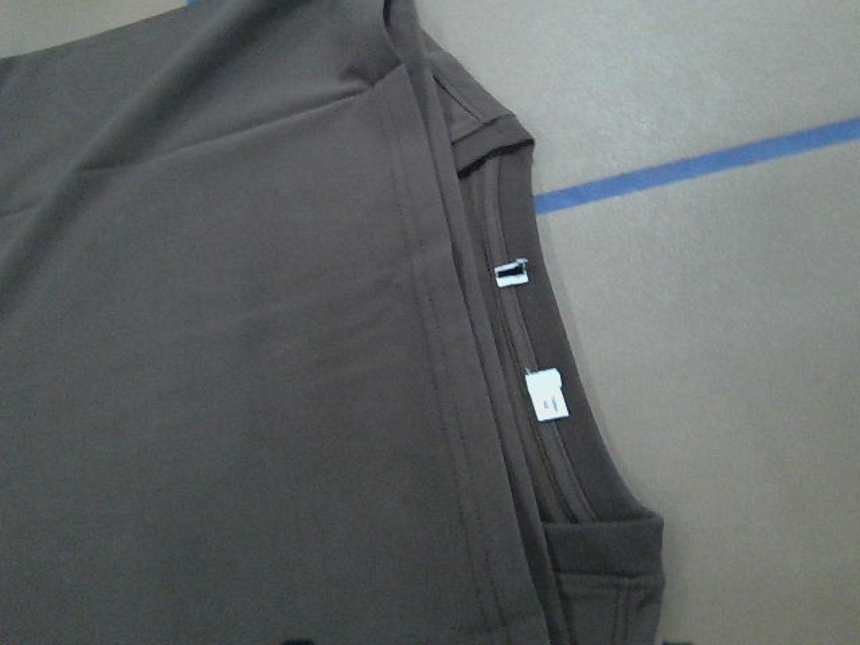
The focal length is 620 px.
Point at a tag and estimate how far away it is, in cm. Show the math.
Position in the image: (544, 383)
Endpoints: (541, 371), (552, 419)
Apparent span = √((552 − 541)² + (419 − 371)²) = 49 px
True span ≈ 1.9 cm
Depth = focal length × true span ÷ apparent span = 620 × 1.9 ÷ 49 = 24.0 cm
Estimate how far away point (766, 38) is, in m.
0.279
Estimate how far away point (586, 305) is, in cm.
25.5
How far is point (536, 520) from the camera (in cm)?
22.7
